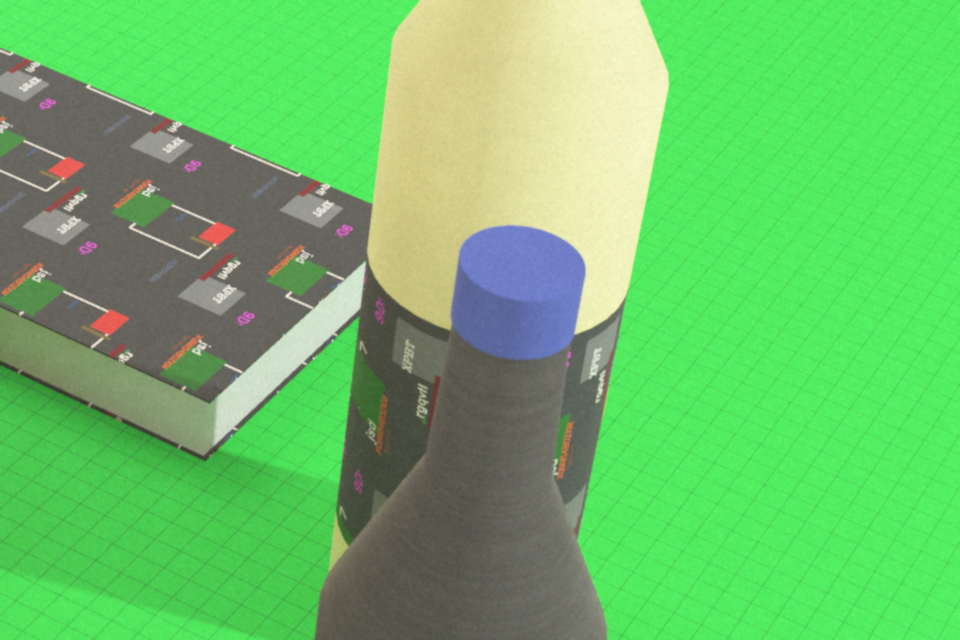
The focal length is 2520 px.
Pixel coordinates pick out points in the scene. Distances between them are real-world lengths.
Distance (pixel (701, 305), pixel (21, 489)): 0.32 m.
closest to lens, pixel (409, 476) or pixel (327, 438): Pixel (409, 476).
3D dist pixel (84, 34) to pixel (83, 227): 0.20 m.
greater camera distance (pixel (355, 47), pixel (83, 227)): Pixel (355, 47).
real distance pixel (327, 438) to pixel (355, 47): 0.30 m.
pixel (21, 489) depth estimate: 0.95 m.
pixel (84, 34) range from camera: 1.21 m.
